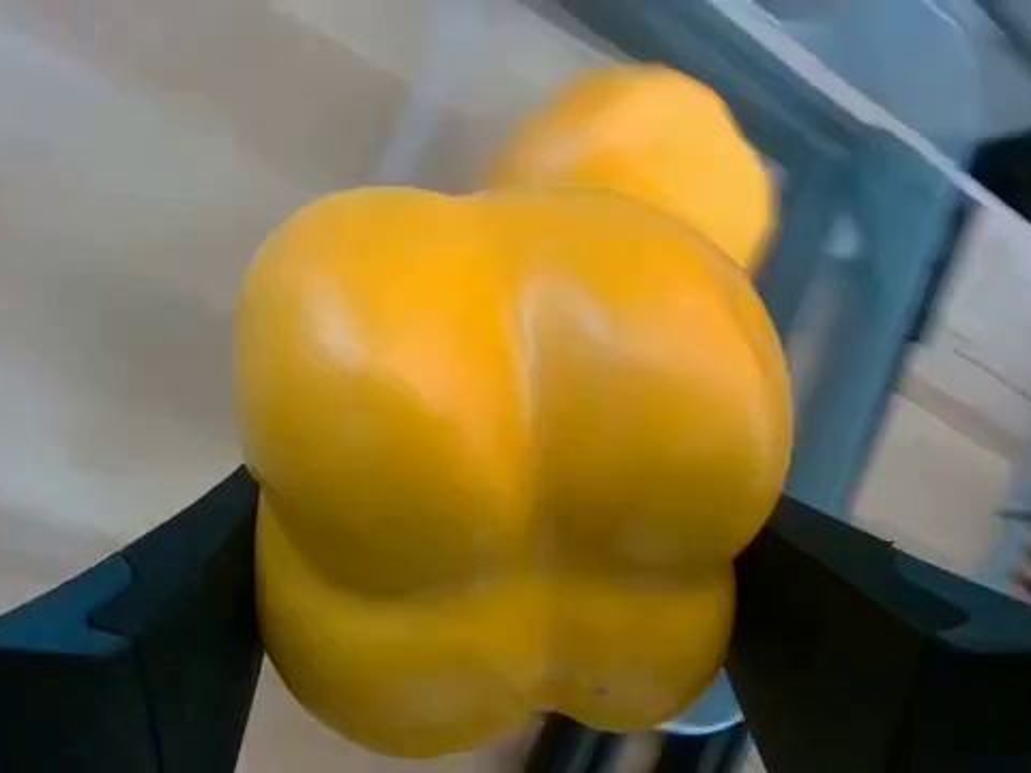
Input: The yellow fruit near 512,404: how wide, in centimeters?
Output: 5.7 centimeters
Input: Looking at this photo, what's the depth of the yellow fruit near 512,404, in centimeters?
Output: 7.0 centimeters
